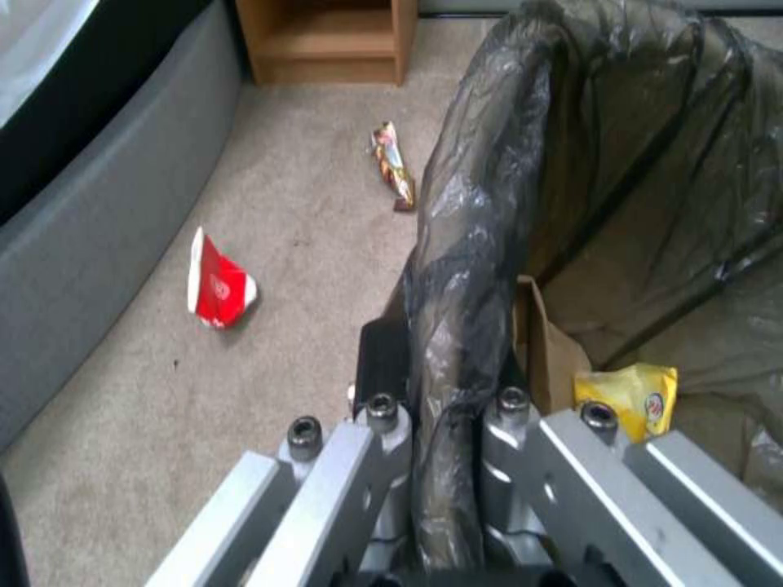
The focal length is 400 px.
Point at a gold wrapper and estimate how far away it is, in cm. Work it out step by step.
Location: (387, 153)
Edges: (379, 128), (408, 210)
Apparent size = √((408 − 379)² + (210 − 128)²) = 87 px
True size ≈ 18.0 cm
Depth = focal length × true size ÷ apparent size = 400 × 18.0 ÷ 87 = 82.8 cm
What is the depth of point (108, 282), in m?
0.644
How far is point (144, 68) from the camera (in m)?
0.719
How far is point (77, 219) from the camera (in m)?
0.584
